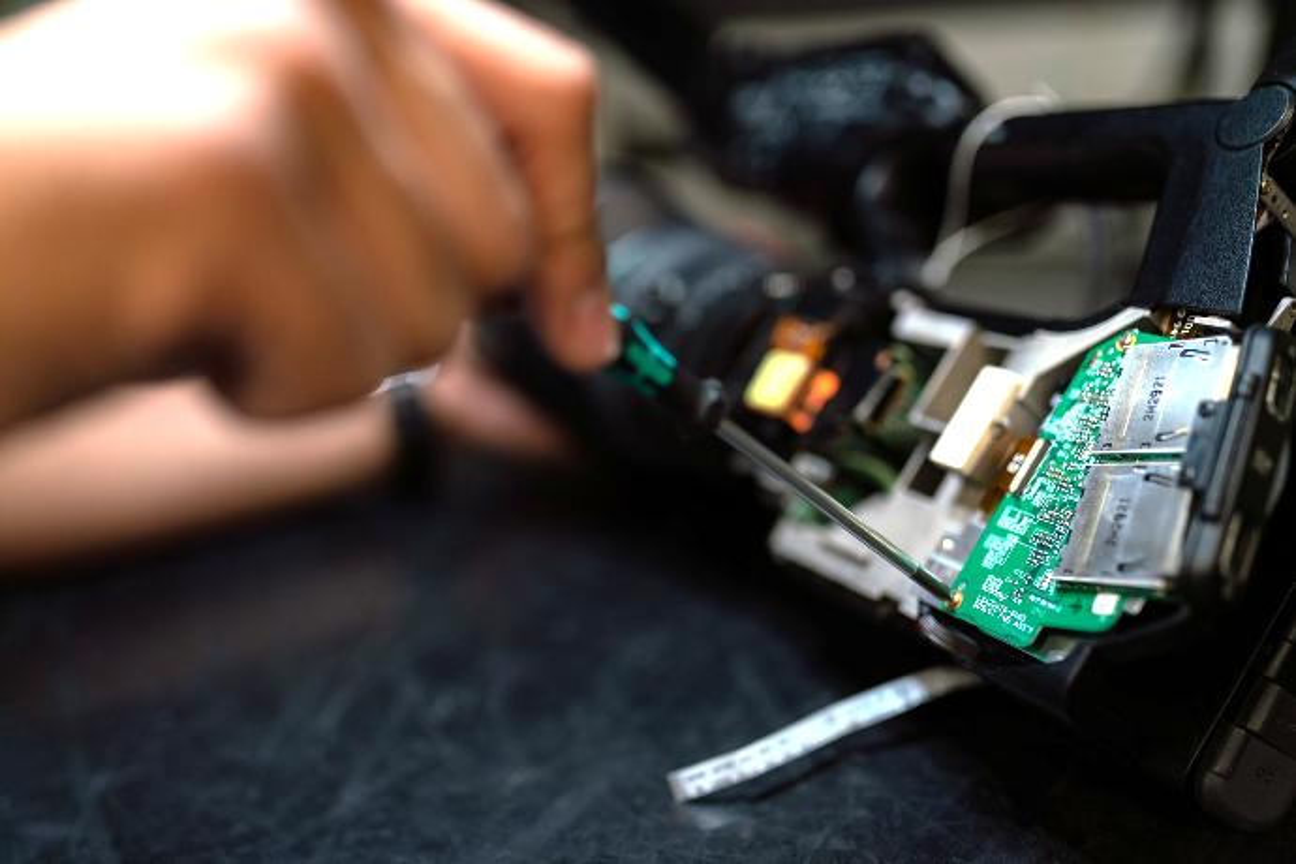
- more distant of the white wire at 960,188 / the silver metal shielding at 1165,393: white wire
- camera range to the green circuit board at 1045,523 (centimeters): 32.2
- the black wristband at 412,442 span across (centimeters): 1.3
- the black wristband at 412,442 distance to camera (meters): 0.515
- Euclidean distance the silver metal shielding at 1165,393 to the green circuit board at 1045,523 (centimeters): 3.7
